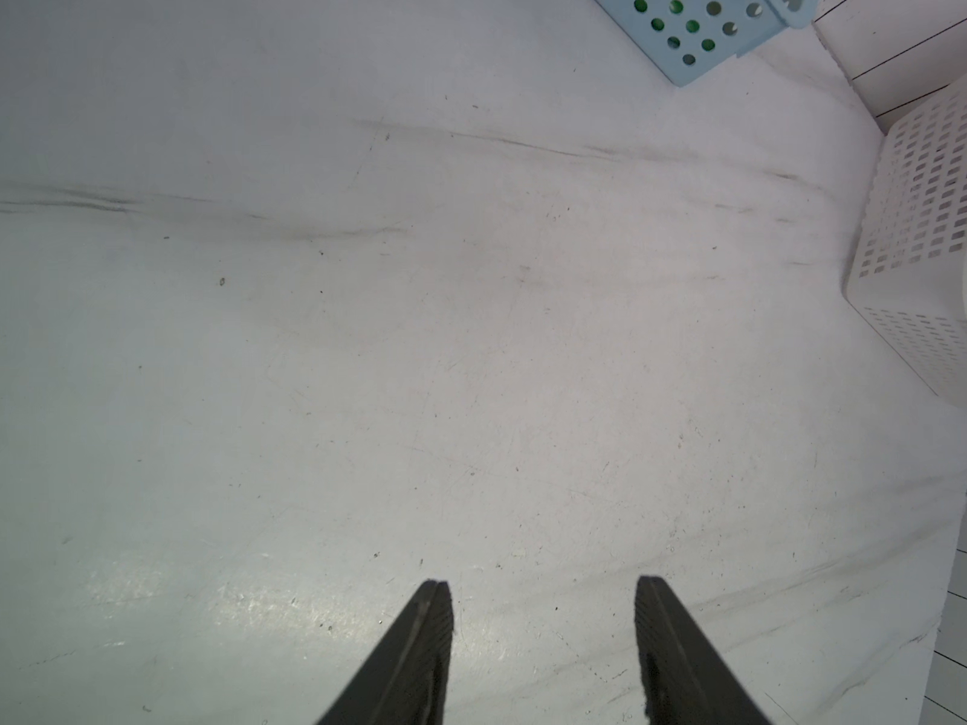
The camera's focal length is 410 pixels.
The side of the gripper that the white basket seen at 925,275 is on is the right.
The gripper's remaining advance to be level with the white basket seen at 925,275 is 24.9 cm.
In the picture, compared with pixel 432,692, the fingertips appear higher.
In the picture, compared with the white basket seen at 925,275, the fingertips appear lower.
